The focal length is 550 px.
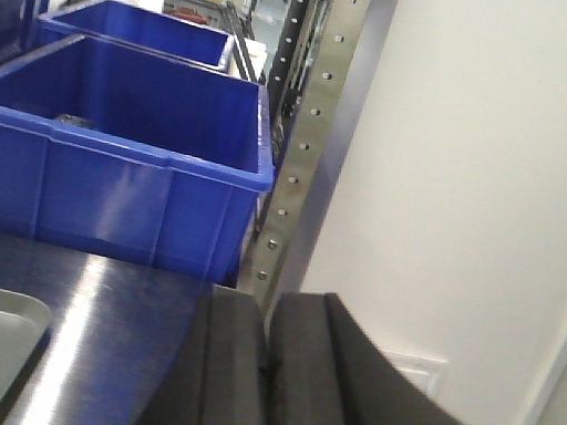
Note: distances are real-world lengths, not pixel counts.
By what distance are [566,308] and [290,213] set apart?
510mm

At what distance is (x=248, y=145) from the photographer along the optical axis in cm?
84.2

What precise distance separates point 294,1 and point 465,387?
2.834 ft

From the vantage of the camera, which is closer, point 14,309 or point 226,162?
point 14,309

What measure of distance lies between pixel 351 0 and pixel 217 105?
1.321 ft

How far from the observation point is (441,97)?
800 mm

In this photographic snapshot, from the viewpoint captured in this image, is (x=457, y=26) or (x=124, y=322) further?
(x=457, y=26)

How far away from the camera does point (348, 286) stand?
2.910ft

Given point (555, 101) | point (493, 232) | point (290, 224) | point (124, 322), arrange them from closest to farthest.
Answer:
point (124, 322) < point (290, 224) < point (555, 101) < point (493, 232)

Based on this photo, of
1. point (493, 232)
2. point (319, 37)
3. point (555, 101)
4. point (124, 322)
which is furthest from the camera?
point (493, 232)

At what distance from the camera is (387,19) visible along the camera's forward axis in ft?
2.453

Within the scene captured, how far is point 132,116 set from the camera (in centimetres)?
98.3

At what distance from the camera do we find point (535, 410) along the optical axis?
38.72 inches

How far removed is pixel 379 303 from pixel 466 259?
0.507 ft

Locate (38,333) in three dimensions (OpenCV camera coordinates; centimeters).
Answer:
(-19.4, 9.6, 44.0)

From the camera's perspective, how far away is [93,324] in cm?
48.4

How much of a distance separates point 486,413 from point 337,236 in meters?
0.425

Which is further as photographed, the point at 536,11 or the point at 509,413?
the point at 509,413

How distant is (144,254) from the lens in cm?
62.7

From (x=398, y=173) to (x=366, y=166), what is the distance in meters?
0.050

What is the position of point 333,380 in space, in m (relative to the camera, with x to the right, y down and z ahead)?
(0.008, 0.026, 0.089)

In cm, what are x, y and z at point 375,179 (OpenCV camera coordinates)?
(14.1, -5.0, 83.9)

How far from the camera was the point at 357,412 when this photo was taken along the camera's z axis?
3.03 inches
